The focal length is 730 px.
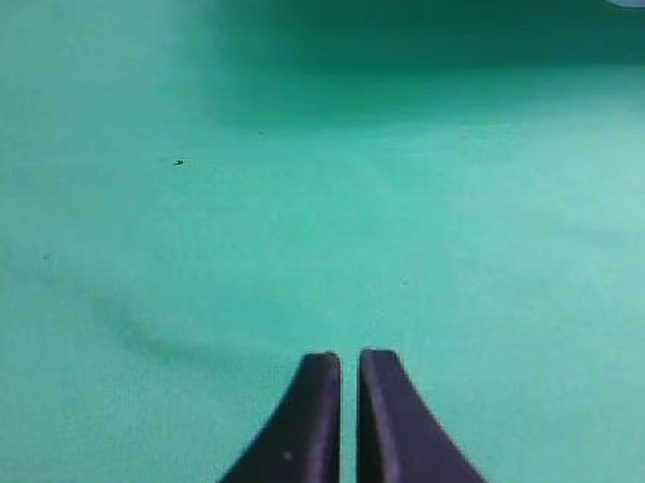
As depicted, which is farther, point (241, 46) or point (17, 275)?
point (241, 46)

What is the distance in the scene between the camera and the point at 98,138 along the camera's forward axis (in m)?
0.396

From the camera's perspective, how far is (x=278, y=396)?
273mm

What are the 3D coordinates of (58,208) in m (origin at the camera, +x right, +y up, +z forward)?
(-0.126, 0.016, 0.353)

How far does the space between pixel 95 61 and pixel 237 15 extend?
0.107 m

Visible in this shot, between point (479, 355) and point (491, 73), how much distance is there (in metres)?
0.228

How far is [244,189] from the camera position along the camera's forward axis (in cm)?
36.4

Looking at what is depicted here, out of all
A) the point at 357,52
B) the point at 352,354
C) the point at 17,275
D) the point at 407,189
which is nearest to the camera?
the point at 352,354

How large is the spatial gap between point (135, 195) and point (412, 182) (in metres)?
0.138

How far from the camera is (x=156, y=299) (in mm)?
309

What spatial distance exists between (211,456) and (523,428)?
0.110m

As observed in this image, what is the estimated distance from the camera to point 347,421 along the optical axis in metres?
0.105

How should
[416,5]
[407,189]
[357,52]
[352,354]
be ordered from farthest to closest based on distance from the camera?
[416,5]
[357,52]
[407,189]
[352,354]

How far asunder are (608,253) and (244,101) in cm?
21.8

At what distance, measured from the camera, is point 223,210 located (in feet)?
1.154

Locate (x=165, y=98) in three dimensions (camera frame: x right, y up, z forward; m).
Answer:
(-0.092, 0.083, 0.427)

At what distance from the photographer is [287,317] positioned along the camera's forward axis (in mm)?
301

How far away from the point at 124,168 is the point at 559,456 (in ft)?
0.811

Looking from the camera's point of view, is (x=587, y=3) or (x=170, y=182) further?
(x=587, y=3)

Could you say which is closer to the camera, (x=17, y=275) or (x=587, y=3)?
(x=17, y=275)

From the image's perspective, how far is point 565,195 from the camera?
1.186 ft

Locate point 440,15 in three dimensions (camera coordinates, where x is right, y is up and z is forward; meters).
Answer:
(0.084, 0.161, 0.515)

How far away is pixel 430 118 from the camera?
0.414 m
